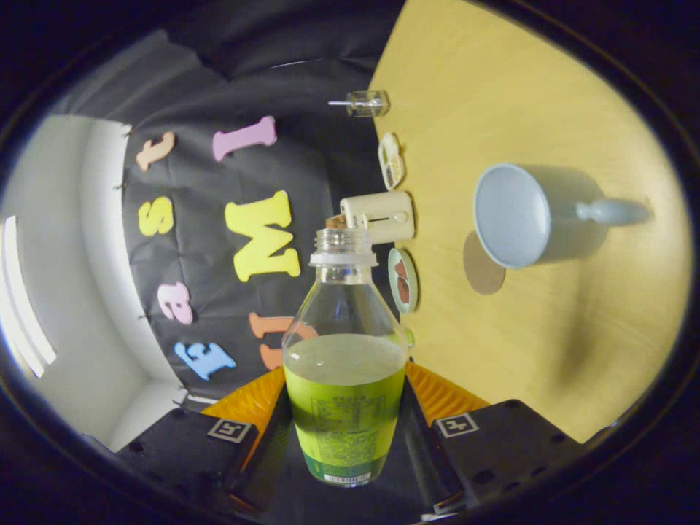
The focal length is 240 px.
Q1. Find the tabletop. Give the pixel, then the depth in mm. Answer in JSON.
A1. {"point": [529, 350], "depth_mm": 214}

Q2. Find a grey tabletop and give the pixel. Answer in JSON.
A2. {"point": null}

Q3. what is distance of the point at (273, 249) to the camera
(in mm) Answer in JSON.
A3. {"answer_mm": 859}

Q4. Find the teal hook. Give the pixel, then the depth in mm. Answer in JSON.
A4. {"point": null, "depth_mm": null}

Q5. Where in the image do you see the bottle, and how far from the camera (in mm)? Answer in JSON.
A5. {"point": [345, 364], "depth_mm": 94}

